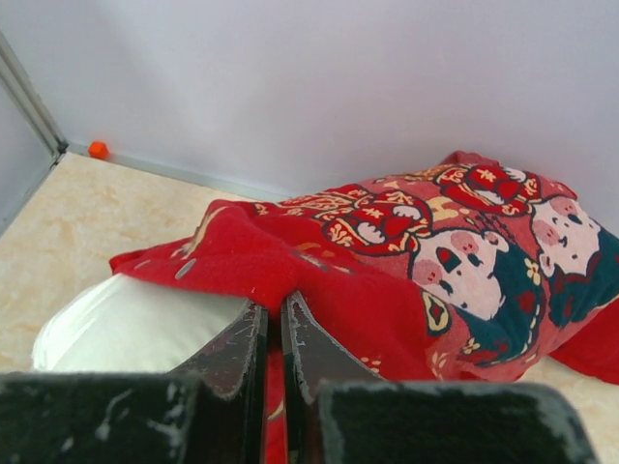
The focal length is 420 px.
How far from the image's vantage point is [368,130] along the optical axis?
1.935 feet

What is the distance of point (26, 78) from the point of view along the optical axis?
2.244 feet

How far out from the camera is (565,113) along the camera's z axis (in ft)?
1.621

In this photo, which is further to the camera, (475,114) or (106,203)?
(106,203)

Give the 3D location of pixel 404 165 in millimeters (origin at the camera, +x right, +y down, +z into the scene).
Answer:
(140, -98, 627)

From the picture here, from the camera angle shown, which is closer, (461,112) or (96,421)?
(96,421)

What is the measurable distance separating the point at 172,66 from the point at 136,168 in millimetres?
254

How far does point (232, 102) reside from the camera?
0.613 meters

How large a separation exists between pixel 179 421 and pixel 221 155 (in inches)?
28.25

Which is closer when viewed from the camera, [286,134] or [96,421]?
[96,421]

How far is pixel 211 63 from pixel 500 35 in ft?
1.166

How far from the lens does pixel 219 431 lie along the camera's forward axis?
0.149 ft

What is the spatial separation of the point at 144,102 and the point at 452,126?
47.0cm

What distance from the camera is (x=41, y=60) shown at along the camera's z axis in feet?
2.106

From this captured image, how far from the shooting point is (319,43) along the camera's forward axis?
50.1 centimetres

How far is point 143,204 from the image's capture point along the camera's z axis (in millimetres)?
724

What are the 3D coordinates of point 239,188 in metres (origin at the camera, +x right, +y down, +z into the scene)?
(-0.128, -0.080, 0.759)

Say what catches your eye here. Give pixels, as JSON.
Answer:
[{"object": "pillow", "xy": [132, 330]}, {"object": "pillowcase", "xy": [419, 261]}]
